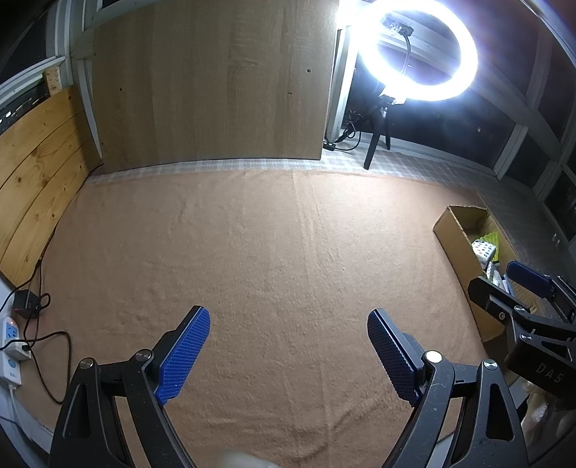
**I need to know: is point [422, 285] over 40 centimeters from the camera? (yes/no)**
no

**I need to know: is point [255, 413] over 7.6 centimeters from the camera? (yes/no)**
yes

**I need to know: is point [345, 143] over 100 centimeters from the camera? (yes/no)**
no

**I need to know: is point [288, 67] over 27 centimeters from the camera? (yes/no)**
yes

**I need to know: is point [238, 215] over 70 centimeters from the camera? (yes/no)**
no

